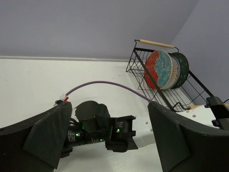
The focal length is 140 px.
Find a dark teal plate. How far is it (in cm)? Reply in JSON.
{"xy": [183, 67], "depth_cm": 68.2}
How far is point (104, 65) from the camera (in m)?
0.794
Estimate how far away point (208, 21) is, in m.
0.778
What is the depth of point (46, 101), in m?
0.518
